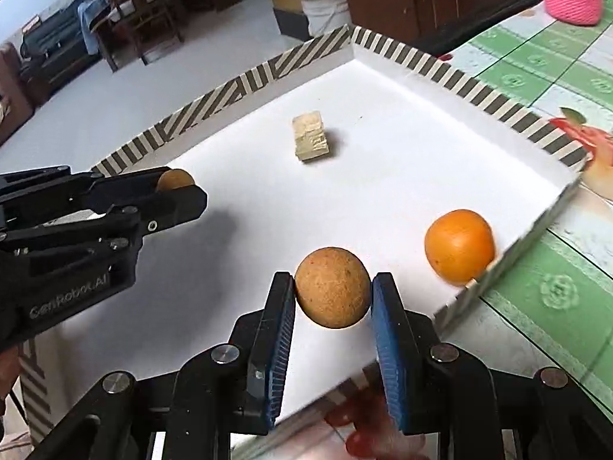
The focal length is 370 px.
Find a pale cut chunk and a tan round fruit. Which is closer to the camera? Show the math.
Pale cut chunk: at (312, 134), depth ≈ 22.7 cm
Tan round fruit: at (333, 296), depth ≈ 11.0 cm
Compare the depths: 11.0 < 22.7
Closer to the camera: tan round fruit
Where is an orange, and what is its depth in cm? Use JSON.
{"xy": [460, 245], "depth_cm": 15.3}
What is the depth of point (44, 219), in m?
0.15
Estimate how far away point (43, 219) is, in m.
0.15
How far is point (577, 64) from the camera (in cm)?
27.4
